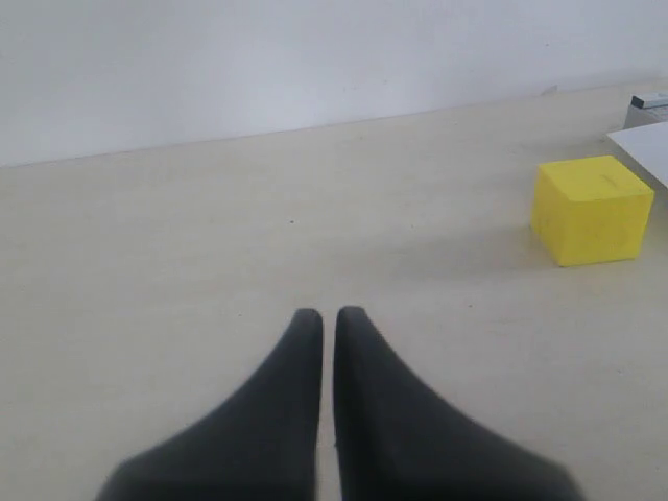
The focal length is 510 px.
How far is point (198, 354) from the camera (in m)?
0.356
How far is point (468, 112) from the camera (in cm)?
66.6
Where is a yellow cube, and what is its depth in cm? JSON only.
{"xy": [592, 209], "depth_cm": 37.0}
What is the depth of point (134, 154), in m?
0.645
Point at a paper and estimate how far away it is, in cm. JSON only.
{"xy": [646, 146], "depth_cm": 47.4}
